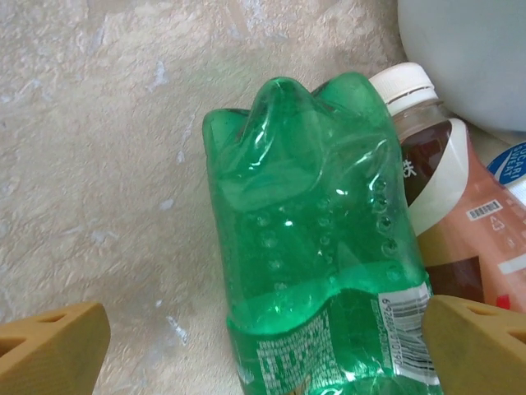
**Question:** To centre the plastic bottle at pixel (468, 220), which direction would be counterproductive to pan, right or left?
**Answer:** left

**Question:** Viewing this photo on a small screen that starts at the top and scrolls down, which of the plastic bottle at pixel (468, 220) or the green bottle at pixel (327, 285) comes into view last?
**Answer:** the green bottle

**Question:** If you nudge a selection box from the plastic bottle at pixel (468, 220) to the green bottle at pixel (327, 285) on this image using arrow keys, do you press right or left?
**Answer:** left

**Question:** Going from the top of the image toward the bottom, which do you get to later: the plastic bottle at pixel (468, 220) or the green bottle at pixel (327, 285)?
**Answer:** the green bottle

